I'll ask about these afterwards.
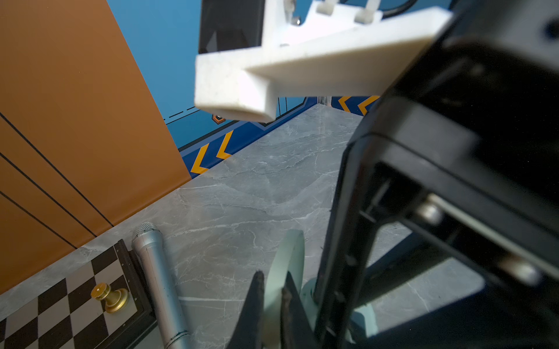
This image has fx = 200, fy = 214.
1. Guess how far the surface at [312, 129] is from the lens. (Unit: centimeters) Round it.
65
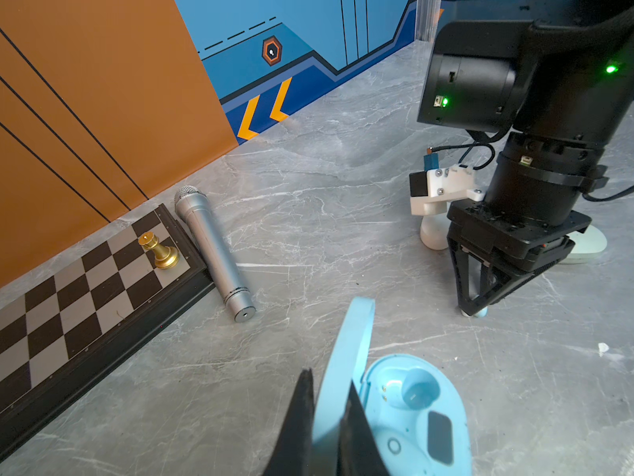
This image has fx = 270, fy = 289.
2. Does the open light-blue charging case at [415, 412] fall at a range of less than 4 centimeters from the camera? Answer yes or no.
no
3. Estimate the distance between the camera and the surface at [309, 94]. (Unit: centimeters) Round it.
62
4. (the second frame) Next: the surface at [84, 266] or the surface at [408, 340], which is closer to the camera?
surface at [408, 340]
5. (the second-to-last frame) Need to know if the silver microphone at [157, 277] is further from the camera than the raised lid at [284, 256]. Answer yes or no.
yes
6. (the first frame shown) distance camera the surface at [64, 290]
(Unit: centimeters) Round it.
31
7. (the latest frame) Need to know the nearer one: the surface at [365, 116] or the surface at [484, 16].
surface at [484, 16]
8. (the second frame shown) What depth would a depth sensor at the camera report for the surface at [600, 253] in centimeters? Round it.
26
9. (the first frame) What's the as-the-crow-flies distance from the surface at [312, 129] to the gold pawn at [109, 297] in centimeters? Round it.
59
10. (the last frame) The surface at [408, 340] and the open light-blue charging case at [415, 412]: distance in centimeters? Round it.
18
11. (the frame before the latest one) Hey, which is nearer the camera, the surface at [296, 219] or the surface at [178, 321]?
surface at [178, 321]
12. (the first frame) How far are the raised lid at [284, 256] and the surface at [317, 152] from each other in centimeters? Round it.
48
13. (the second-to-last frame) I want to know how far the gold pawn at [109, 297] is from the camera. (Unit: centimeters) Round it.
27
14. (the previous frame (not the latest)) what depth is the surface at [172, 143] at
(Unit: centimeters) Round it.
48
